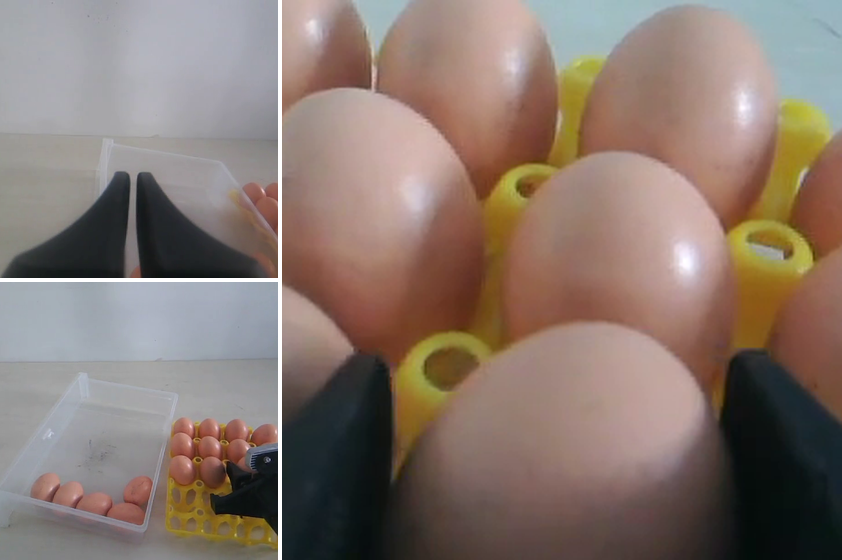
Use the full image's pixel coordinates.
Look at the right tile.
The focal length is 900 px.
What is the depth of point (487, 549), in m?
0.085
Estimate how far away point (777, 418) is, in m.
0.097
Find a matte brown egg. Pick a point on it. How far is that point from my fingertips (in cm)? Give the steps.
Where the fingertips would meet: pixel (558, 418), depth ≈ 12.0 cm
Matte brown egg: pixel (557, 544), depth ≈ 8.4 cm
Ahead = object depth - fingertip depth = 8.4 - 12.0 = -3.6 cm
Right of the fingertips ≈ 0.0 cm
Down from the fingertips ≈ 0.2 cm
Distance = √(ahead² + right² + down²) = √((-3.6)² + 0.0² + 0.2²) = 3.6 cm
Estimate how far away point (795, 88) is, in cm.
30.0
